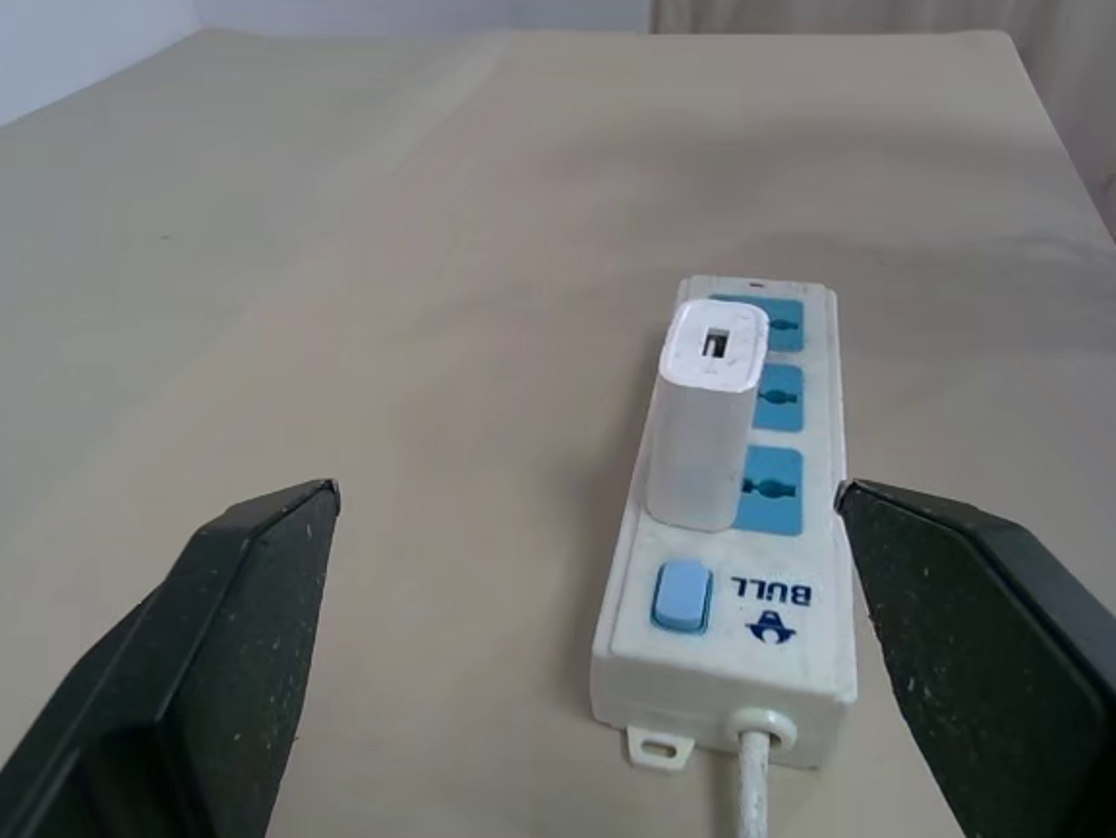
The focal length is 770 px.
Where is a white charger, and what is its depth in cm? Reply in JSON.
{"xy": [704, 415], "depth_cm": 16.2}
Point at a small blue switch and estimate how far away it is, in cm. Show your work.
Position in the image: (681, 597)
Edge pixels: (654, 591), (709, 599)
Size in the image = √((709 - 654)² + (599 - 591)²) = 56 px
Real size ≈ 1.2 cm
Depth = focal length · real size / size in the image = 770 · 1.2 / 56 = 16.5 cm
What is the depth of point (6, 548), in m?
0.239
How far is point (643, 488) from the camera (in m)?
0.194
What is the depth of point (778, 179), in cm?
39.9
